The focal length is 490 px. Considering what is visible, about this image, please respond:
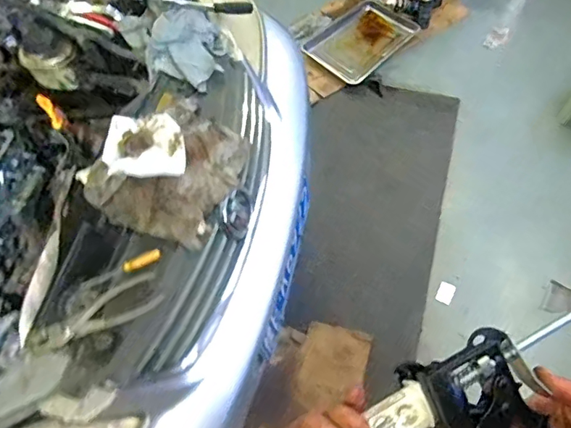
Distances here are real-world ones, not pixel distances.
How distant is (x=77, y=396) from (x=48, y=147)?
2.065 ft

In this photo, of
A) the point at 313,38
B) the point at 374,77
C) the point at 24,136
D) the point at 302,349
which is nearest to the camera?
the point at 24,136

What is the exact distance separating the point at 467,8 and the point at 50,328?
2.219 meters

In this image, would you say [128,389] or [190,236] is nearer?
[128,389]

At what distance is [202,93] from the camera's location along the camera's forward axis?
3.499 ft

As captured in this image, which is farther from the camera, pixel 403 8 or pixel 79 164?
pixel 403 8

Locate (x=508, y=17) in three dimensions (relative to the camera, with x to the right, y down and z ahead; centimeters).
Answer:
(104.8, -92.7, 217.7)

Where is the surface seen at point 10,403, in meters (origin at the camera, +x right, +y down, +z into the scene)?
(-0.391, 0.274, 0.775)

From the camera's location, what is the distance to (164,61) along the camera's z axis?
3.558 ft

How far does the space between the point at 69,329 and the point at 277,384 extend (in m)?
0.864

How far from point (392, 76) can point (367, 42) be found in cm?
23.4

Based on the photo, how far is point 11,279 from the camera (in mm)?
1209

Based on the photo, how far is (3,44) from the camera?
125.5 centimetres

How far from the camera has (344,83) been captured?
2068 mm

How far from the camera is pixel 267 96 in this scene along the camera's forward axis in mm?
1181

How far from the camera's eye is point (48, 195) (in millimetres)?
1234

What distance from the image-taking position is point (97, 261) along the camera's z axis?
0.889m

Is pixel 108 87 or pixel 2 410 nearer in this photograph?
pixel 2 410

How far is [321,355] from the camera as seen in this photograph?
5.090ft

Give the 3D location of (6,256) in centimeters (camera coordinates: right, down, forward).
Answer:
(-58.5, 8.8, 114.0)

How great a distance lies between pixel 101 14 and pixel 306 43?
1.227m

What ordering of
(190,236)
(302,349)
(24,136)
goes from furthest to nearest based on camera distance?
1. (302,349)
2. (24,136)
3. (190,236)

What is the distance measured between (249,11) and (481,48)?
1.456 m
